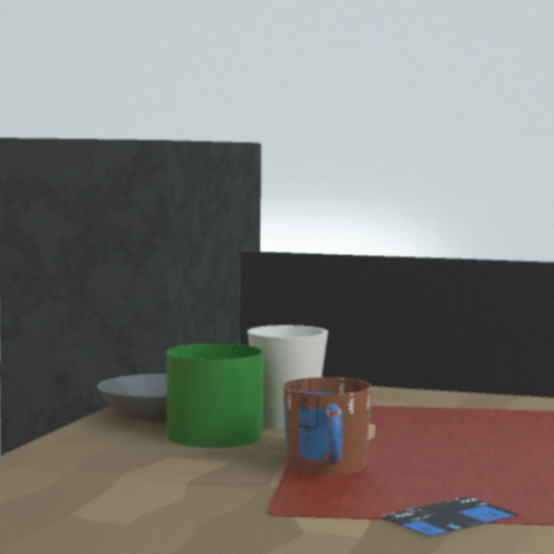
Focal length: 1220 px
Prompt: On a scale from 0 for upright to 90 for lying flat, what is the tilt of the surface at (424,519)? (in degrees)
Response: 90°

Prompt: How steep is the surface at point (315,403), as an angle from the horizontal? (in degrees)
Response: 88°

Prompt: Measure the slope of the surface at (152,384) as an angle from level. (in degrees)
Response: 55°

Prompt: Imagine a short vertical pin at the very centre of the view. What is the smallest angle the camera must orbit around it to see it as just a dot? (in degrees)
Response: 84°

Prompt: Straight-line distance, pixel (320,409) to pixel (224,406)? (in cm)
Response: 12.6 cm

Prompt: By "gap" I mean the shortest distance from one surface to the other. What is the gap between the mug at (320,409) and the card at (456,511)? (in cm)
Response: 8.6 cm

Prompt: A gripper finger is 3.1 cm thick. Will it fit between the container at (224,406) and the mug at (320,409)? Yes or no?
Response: Yes

